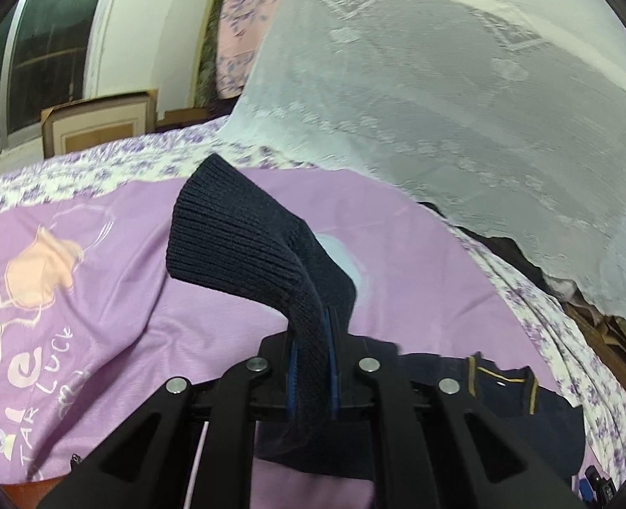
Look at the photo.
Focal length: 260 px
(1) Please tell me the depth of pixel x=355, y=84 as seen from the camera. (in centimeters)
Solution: Pixel x=355, y=84 sits about 57.1cm away.
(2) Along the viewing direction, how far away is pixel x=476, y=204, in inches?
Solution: Around 21.1in.
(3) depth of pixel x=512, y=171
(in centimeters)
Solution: I'd say 44.4cm.
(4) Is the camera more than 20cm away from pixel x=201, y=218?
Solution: No.
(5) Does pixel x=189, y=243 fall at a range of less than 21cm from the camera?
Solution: Yes.
